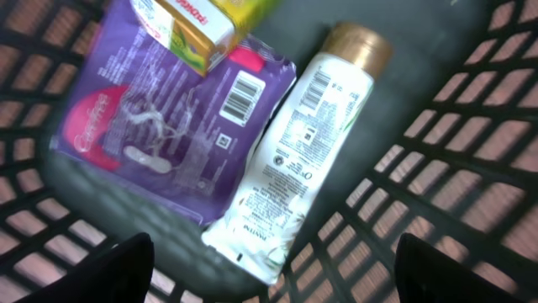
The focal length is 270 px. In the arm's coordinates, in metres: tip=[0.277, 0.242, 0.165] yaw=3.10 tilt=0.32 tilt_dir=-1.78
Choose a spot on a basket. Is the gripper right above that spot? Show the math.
Basket: at (432, 178)
Going straight down, the gripper lands at: (260, 174)
Error right in the image: about 0.108 m
Error up in the image: about 0.007 m
Image right, in the arm's axes = (cos(yaw), sin(yaw)) = (cos(3.10), sin(3.10)) = (-0.999, 0.042)
Image up, in the arm's axes = (-sin(yaw), cos(yaw)) = (-0.042, -0.999)
Move = error right * image right + error up * image up = 0.108 * (-0.999, 0.042) + 0.007 * (-0.042, -0.999) = (-0.108, -0.002) m
Goal = tip + move = (0.277, 0.242) + (-0.108, -0.002) = (0.169, 0.240) m
Length of the move = sqrt((-0.108)^2 + (-0.002)^2) = 0.108 m
Lined up (within 0.02 m)? 0.108 >= 0.02, so no
